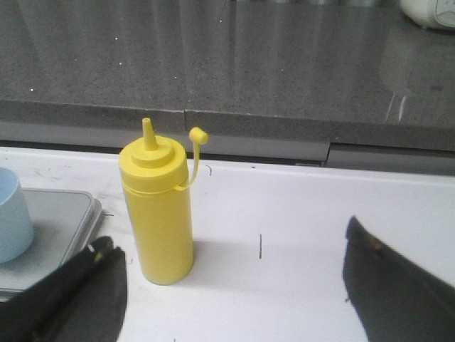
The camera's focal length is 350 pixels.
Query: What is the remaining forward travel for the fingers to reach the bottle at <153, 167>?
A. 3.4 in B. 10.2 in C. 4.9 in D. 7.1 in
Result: D
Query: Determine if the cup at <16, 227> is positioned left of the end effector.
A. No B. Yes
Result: B
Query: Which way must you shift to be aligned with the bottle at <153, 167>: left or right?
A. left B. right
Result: A
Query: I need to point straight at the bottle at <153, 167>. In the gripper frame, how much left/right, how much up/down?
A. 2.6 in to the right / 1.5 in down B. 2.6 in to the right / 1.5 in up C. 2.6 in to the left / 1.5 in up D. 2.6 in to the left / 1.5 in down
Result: D
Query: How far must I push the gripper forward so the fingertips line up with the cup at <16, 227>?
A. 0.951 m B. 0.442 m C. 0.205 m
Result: C
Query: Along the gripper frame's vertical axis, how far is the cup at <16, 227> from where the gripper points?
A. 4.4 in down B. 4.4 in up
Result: A
